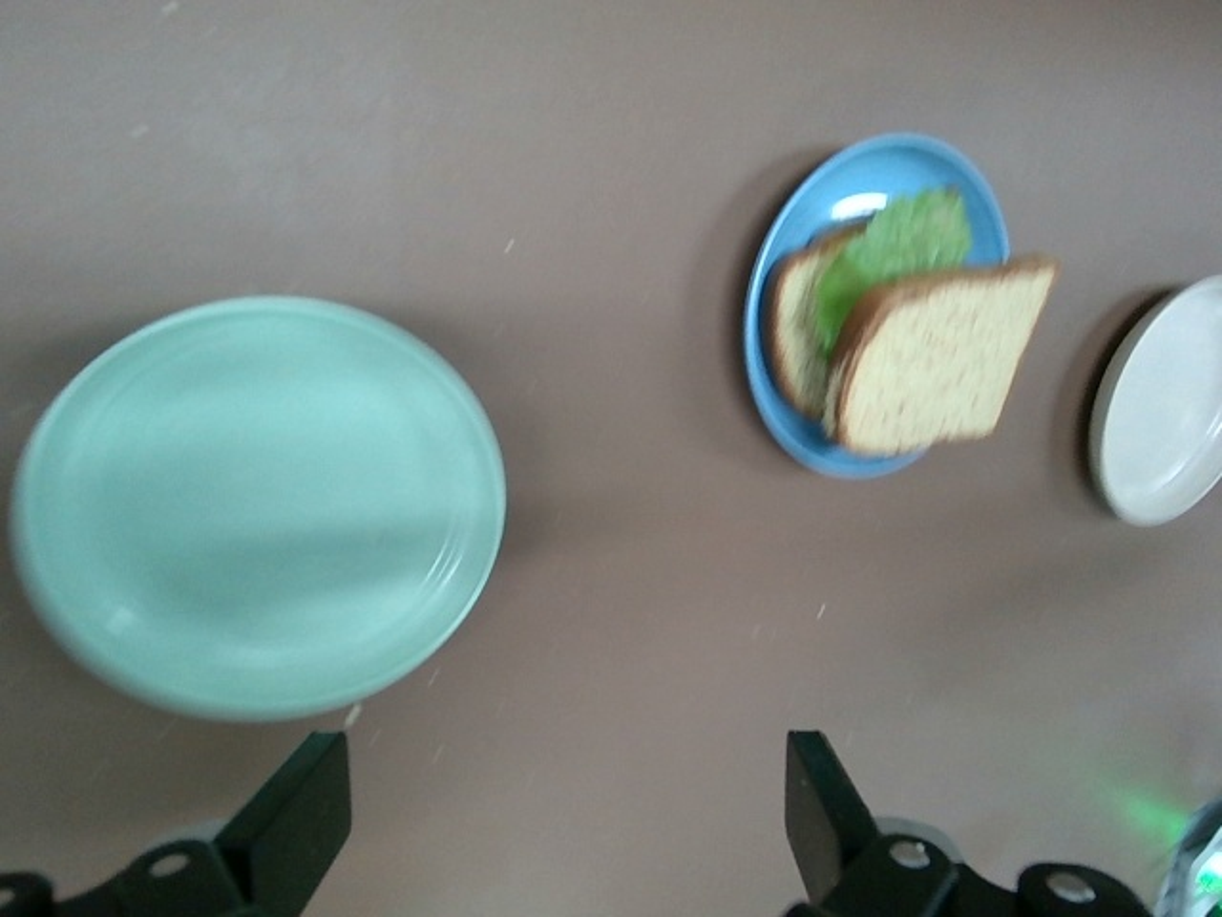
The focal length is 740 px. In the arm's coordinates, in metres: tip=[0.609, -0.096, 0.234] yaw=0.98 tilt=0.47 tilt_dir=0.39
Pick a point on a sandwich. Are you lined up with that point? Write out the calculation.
Sandwich: at (934, 354)
Going straight down, the gripper lands at: (413, 451)
Offset right in the picture ≈ 0.288 m
Offset up in the picture ≈ 0.029 m
Picture right, in the arm's axes = (cos(yaw), sin(yaw)) = (cos(0.98), sin(0.98)) = (0.557, 0.830)
Picture up, in the arm's axes = (-sin(yaw), cos(yaw)) = (-0.830, 0.557)
Move = offset right × picture right + offset up × picture up = 0.288 × (0.557, 0.830) + 0.029 × (-0.830, 0.557) = (0.136, 0.255) m
Goal = tip + move = (0.609, -0.096) + (0.136, 0.255) = (0.745, 0.159) m
Length of the move = √(0.136² + 0.255²) = 0.289 m
Lined up (within 0.02 m)? 0.289 ≥ 0.02, so no
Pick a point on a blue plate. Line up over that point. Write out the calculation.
Blue plate: at (963, 170)
Going straight down, the gripper lands at: (413, 451)
Offset right in the picture ≈ 0.342 m
Offset up in the picture ≈ 0.129 m
Picture right, in the arm's axes = (cos(yaw), sin(yaw)) = (cos(0.98), sin(0.98)) = (0.557, 0.830)
Picture up, in the arm's axes = (-sin(yaw), cos(yaw)) = (-0.830, 0.557)
Move = offset right × picture right + offset up × picture up = 0.342 × (0.557, 0.830) + 0.129 × (-0.830, 0.557) = (0.083, 0.356) m
Goal = tip + move = (0.609, -0.096) + (0.083, 0.356) = (0.692, 0.260) m
Length of the move = √(0.083² + 0.356²) = 0.366 m
Already lined up (within 0.02 m)? 0.366 ≥ 0.02, so no
